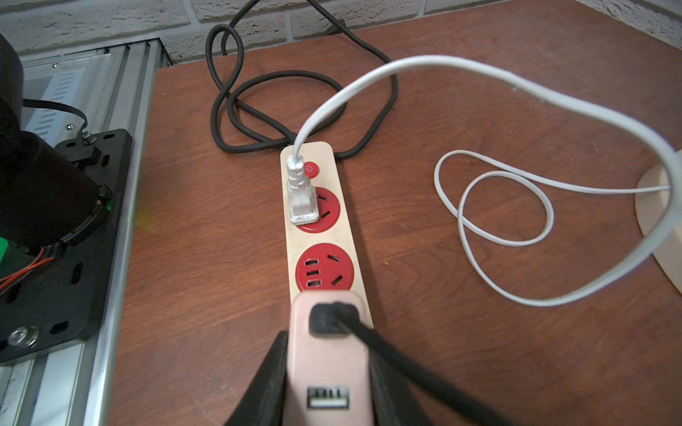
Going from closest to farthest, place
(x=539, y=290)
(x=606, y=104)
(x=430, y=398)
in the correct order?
(x=430, y=398) < (x=539, y=290) < (x=606, y=104)

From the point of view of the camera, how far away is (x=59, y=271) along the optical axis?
17.2 cm

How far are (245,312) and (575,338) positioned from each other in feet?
0.692

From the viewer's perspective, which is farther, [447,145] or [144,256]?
[447,145]

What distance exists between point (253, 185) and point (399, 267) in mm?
140

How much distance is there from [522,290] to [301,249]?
154mm

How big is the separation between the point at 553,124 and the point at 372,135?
188mm

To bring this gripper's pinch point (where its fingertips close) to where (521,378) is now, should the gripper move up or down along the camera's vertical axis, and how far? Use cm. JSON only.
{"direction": "down", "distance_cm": 4.2}

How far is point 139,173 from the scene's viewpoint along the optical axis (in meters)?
0.229

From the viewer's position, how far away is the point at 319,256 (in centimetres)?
15.0

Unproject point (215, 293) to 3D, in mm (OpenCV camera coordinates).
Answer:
(-81, 56, 169)

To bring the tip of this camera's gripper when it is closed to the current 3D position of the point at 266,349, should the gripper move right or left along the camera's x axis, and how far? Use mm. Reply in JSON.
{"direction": "left", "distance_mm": 40}

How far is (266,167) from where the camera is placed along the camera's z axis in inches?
8.91

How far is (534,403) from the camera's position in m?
0.134

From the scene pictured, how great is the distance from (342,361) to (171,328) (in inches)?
5.58

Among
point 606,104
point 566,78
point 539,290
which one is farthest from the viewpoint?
point 566,78

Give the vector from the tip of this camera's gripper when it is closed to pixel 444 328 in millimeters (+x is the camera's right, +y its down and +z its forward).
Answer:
(73, 21, 58)

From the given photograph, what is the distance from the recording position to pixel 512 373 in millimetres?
141

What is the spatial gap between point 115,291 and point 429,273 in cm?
22.7

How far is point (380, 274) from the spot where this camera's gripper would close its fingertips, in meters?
0.085

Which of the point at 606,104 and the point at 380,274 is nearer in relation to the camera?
the point at 380,274

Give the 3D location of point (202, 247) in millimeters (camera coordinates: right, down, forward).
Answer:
(-99, 28, 187)

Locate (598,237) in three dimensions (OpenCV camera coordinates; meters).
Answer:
(0.204, 0.020, 0.181)

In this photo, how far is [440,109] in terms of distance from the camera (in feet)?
0.851

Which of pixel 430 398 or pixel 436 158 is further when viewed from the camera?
pixel 436 158

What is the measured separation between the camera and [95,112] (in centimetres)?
27.8

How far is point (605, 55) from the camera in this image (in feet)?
1.007
